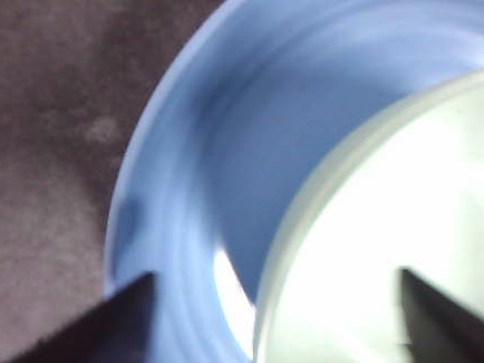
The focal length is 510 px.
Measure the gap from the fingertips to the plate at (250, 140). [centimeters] Roughly 4.8 cm.
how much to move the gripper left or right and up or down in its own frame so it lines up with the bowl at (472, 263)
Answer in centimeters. 6.6 cm to the right, then 2.4 cm down.
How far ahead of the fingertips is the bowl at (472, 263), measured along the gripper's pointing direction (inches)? Roughly 1.9 in.
